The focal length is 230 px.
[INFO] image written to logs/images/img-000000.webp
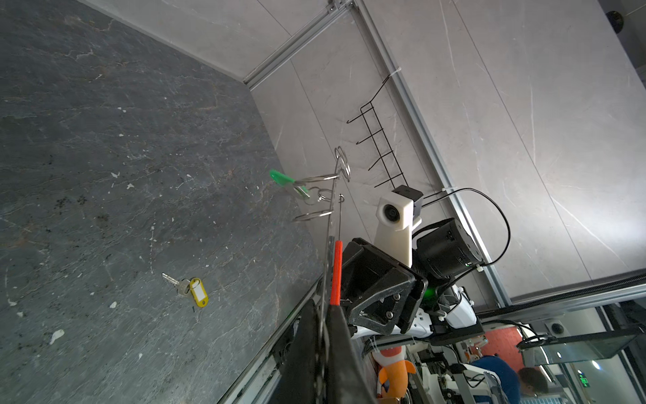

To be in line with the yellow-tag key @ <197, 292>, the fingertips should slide 0.212 meters left.
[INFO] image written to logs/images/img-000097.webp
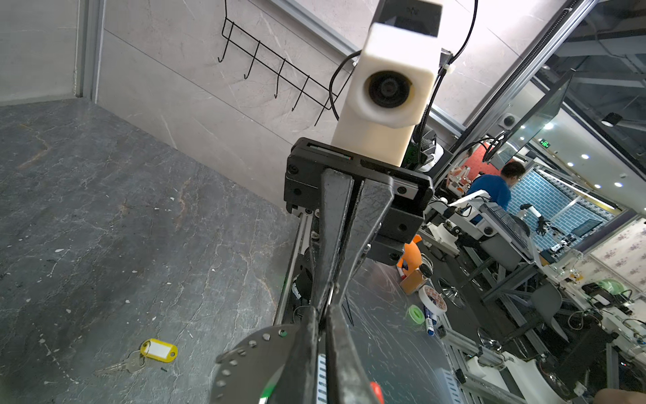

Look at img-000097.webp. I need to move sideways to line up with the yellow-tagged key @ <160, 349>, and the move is 0.233 meters left.
